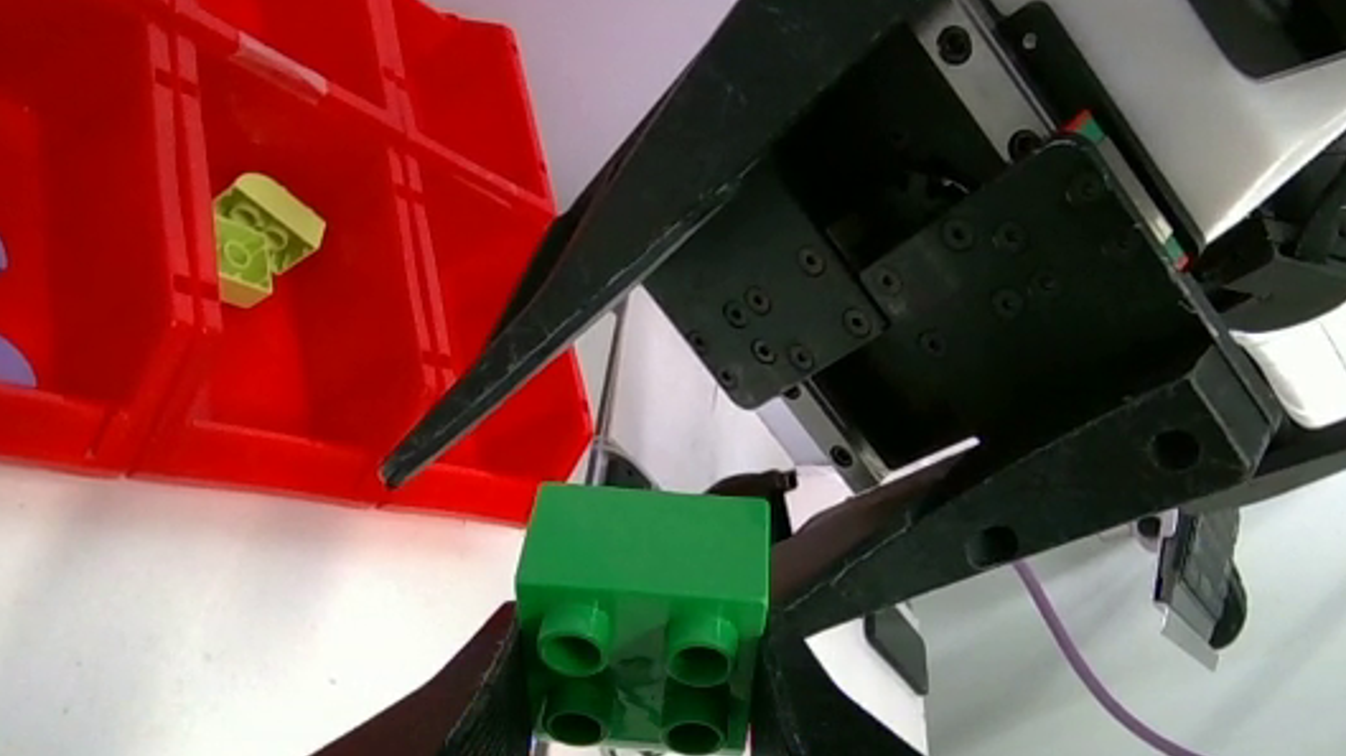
the red tray at [156, 52] vs the green lego at [642, 586], which is further away
Answer:
The red tray is farther.
The green lego at [642, 586] width?
Answer:
My estimate is 30 mm.
Find the distance between the green lego at [642, 586] and the red tray at [156, 52].
Answer:
Roughly 373 mm in a straight line.
